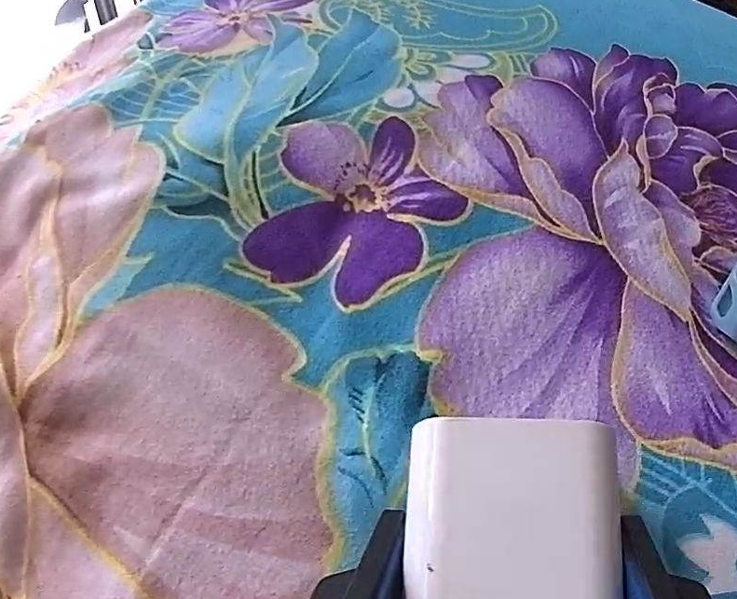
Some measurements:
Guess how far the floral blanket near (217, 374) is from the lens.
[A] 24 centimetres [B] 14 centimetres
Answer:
B
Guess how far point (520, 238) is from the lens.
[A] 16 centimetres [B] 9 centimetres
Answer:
A
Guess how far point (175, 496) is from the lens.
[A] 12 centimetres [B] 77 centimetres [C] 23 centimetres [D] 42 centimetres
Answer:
A
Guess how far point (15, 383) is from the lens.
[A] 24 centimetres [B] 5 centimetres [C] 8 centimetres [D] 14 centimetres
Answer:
D
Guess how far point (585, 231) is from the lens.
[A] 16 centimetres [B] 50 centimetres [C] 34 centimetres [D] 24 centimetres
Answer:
A
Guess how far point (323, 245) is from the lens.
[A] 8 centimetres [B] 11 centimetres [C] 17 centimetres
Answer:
C
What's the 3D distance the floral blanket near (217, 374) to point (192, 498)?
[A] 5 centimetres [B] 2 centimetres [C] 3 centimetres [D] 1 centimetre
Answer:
C
